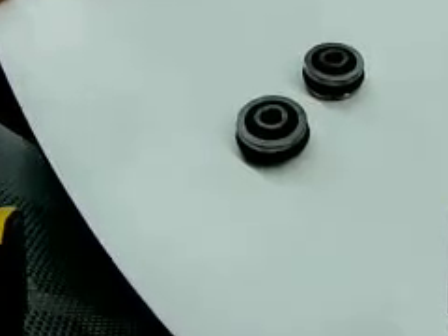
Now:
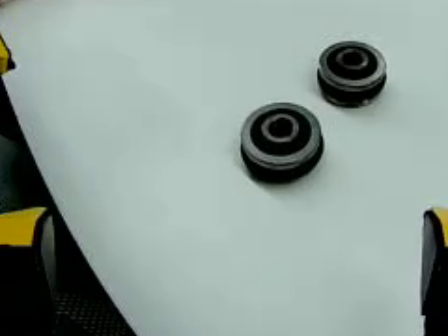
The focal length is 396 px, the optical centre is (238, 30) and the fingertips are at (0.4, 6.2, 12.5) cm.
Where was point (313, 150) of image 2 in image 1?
[301, 136]
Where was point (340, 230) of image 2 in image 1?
[328, 207]
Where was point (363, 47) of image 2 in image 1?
[343, 48]
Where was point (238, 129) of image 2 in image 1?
[233, 118]
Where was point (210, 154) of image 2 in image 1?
[203, 139]
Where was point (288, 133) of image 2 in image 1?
[278, 121]
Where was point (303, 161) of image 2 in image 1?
[292, 145]
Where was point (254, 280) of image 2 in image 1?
[251, 251]
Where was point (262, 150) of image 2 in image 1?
[255, 135]
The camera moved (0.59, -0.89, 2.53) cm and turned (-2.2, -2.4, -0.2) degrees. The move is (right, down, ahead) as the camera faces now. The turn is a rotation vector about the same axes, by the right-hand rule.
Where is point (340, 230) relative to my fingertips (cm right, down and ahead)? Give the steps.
Match in image 1: (328, 207)
Lens distortion: too large to triangulate
Estimated depth ≈ 16.5 cm
Right of the camera ≈ 4.8 cm
Down from the camera ≈ 9.4 cm
Offset = (right, down, depth) − fingertips = (4.8, 9.4, 16.5) − (0.4, 6.2, 12.5) = (4.4, 3.2, 4.0) cm
Would the fingertips close on that exact spot? no
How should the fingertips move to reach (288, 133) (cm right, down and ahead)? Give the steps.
Match in image 1: (278, 121)
Lens distortion: small
Corrected for the turn = (278, 121) rotated by (2.2, 2.4, 0.2) degrees = (294, 106)
Shift in y = 106 − 133 = -27 px
Pixels from centre = 106 − 30 = 76 px
Depth = (focal length × move down − pixels from centre × move ahead) ÷ shift = (396 × (-0.89) − 76 × 2.53) ÷ (-27) = (-352.44 − 192.28) ÷ (-27) = -544.72 ÷ (-27) = 20.2 cm
Right of the camera ≈ 2.6 cm
Down from the camera ≈ 5.4 cm
Offset = (right, down, depth) − fingertips = (2.6, 5.4, 20.2) − (0.4, 6.2, 12.5) = (2.2, -0.8, 7.7) cm
Would the fingertips close on that exact spot? no
